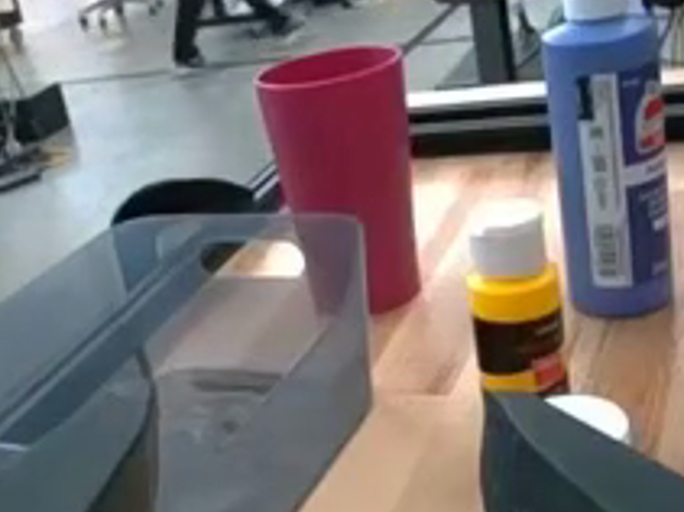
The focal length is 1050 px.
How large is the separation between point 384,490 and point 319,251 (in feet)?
0.400

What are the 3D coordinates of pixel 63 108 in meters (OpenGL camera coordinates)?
(-1.278, 0.674, -4.714)

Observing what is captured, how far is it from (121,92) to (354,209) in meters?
4.698

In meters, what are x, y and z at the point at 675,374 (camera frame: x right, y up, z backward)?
(0.140, -0.050, -0.461)

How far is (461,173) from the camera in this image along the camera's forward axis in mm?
761

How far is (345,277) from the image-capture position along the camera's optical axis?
474mm

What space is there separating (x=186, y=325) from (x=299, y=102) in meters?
0.122

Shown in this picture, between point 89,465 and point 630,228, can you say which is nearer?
point 89,465

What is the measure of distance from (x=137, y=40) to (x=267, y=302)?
5.335 meters

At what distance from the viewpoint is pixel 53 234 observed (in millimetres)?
3487

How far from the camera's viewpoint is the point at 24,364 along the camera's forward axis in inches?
17.58

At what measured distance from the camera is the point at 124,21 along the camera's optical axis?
5.654m

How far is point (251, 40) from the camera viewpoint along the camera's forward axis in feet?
17.269

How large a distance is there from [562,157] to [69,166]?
3.954m

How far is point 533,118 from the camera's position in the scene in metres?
0.803

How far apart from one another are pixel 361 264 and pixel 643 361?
0.133 metres

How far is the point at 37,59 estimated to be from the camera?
17.686 feet

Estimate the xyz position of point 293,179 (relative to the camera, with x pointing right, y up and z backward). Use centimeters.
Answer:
(-2.6, 3.9, -54.0)

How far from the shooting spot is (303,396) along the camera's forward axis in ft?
1.293
